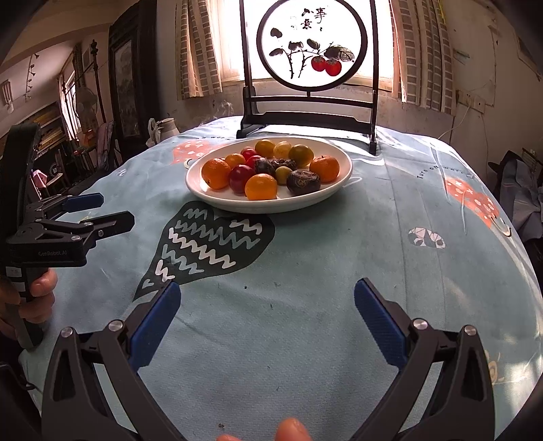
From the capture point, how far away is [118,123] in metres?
1.390

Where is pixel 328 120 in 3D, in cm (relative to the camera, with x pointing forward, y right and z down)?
(48.0, 15.4, -26.0)

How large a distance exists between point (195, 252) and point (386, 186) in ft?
0.928

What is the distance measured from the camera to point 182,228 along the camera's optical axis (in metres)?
0.251

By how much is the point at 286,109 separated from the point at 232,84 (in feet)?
1.295

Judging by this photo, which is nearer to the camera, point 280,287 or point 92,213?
point 280,287

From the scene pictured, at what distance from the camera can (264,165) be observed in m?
0.267

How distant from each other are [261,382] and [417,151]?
1.834 ft

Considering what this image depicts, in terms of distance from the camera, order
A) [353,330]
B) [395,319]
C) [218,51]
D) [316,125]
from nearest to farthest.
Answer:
[395,319], [353,330], [316,125], [218,51]

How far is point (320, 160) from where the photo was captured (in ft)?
0.923

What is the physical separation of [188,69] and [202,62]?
12.1 centimetres

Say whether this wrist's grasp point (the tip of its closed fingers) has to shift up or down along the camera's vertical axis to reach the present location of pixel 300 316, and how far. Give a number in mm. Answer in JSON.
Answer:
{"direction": "down", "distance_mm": 37}

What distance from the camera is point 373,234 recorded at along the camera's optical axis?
208 mm

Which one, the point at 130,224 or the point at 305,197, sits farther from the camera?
the point at 305,197

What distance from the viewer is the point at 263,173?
26.7 cm

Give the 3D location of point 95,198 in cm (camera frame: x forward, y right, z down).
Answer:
(19.3, -21.8, -2.8)

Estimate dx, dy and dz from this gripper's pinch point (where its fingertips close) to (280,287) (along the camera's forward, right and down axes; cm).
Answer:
(4.4, 0.9, 2.1)

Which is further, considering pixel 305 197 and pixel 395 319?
pixel 305 197

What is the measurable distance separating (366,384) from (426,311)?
8.1cm

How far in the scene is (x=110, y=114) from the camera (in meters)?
1.386

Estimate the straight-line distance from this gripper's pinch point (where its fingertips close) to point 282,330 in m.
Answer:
0.048

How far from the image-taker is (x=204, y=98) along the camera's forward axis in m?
1.217

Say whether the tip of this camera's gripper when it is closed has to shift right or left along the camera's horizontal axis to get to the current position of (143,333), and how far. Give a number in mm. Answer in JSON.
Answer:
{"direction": "left", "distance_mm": 52}

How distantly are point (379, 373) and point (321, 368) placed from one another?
4.2 centimetres

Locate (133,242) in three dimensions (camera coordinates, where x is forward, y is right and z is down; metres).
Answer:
(0.232, -0.179, 0.027)

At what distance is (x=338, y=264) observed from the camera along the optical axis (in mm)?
184

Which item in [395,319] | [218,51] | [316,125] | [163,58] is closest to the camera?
[395,319]
